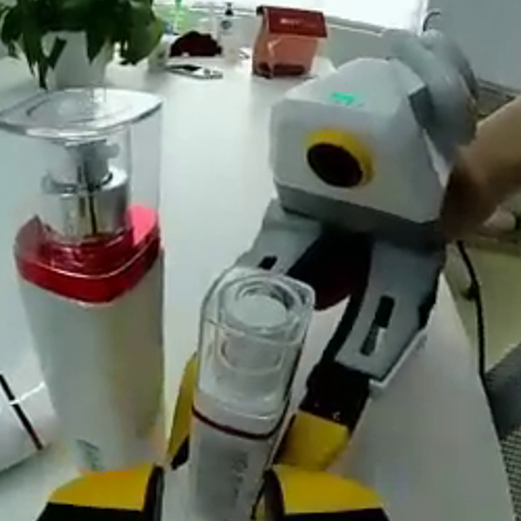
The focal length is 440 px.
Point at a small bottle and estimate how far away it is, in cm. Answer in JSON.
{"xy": [244, 392], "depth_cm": 12.1}
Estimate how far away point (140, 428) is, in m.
0.160
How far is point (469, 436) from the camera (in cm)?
21.9
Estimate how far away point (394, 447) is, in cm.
21.5
